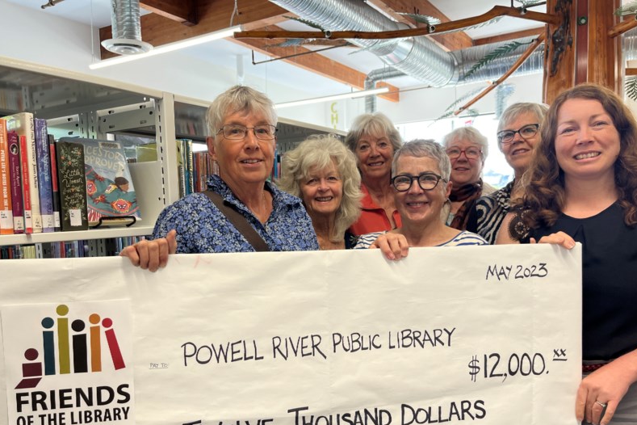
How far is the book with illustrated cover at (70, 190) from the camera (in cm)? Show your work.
Endpoints: (68, 141), (74, 230)
Real size ≈ 28.0 cm
Apparent size = √((74 - 68)² + (230 - 141)²) = 89 px
Focal length ≈ 490 px
Depth = focal length · real size / apparent size = 490 · 28.0 / 89 = 154.2 cm
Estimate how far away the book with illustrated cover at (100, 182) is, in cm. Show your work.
Endpoints: (84, 138), (117, 225)
Real size ≈ 32.2 cm
Apparent size = √((117 - 84)² + (225 - 138)²) = 93 px
Depth = focal length · real size / apparent size = 490 · 32.2 / 93 = 169.7 cm
